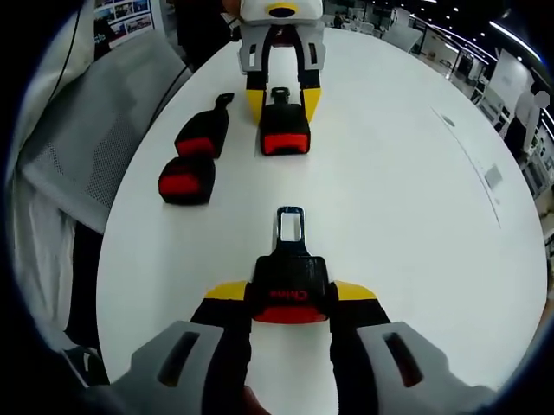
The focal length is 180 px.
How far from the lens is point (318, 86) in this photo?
17.4 centimetres

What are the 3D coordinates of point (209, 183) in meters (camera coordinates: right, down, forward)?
(-0.063, -0.020, 0.151)

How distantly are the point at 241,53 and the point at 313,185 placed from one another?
0.544ft

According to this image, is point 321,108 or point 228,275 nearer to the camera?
point 228,275

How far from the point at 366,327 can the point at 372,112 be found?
1.027ft

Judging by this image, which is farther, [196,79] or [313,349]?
[196,79]

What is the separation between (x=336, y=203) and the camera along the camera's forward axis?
0.167 meters

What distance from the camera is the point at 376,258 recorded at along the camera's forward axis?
0.140m

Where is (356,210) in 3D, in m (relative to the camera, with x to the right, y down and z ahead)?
(0.069, 0.004, 0.163)

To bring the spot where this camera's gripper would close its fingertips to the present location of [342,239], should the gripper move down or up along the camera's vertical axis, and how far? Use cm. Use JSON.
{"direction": "up", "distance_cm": 3.3}

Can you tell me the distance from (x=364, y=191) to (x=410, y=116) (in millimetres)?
262

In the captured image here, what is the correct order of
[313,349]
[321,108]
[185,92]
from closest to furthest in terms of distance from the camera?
[313,349] < [321,108] < [185,92]

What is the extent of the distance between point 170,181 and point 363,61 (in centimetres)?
64.3

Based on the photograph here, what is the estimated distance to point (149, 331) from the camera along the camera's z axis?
10.1cm

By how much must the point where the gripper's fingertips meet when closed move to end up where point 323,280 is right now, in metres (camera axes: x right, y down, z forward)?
(0.023, -0.013, -0.014)

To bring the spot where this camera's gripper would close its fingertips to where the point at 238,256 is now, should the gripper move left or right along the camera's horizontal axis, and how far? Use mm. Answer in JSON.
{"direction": "left", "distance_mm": 39}

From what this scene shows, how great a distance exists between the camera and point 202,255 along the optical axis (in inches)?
5.54

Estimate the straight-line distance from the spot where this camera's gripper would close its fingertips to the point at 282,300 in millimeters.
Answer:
25

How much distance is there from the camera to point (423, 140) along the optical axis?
0.234 metres

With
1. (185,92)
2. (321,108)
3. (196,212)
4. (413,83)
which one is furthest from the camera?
(413,83)

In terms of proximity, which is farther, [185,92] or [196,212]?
[185,92]

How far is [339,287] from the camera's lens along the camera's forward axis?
9.7 cm

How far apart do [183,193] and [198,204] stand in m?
0.020

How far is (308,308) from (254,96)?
0.679ft

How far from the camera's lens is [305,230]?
0.154 metres

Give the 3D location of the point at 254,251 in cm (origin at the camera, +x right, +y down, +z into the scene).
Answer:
(-2.3, 3.6, 14.4)

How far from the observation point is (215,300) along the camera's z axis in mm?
82
